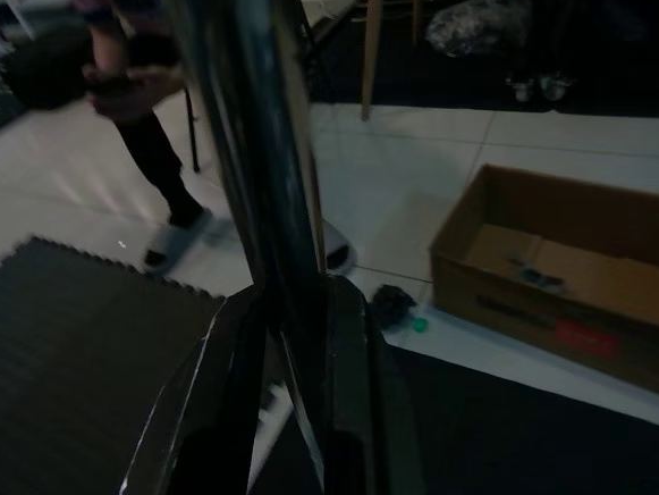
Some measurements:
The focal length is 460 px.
| the surface at (x=180, y=408) distance from viewpoint (inches) | 3 |
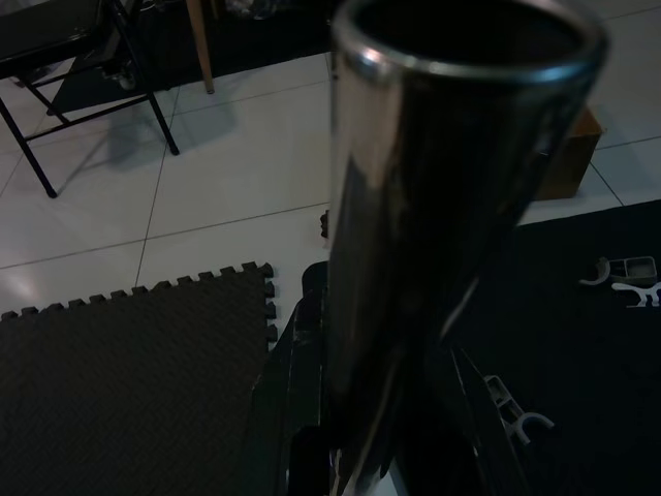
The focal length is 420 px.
| the surface at (x=366, y=477) distance from viewpoint (inches) | 3 |
